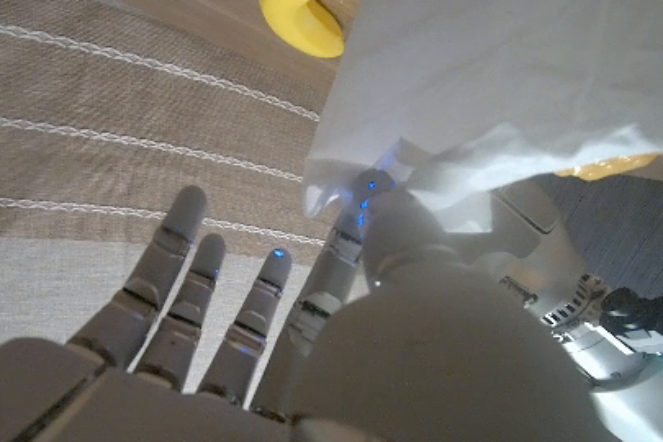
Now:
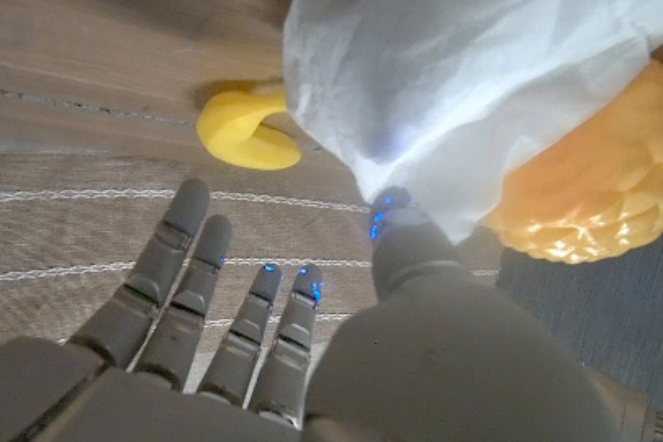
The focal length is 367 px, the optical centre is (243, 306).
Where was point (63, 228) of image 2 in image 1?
[78, 84]
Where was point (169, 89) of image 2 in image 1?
out of view
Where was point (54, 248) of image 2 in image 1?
[67, 104]
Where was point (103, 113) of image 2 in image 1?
out of view
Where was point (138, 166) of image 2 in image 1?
[165, 34]
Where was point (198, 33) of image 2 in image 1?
out of view
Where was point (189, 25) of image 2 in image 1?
out of view
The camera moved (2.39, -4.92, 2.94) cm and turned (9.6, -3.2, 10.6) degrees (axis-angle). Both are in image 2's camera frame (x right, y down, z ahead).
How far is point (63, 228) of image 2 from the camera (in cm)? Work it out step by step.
Match in image 1: (78, 84)
Lens distortion: small, but non-square pixels can throw off triangulation
Depth ≈ 55.8 cm
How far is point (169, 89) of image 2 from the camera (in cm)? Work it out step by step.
Match in image 1: out of view, so can't triangulate
Depth ≈ 24.8 cm
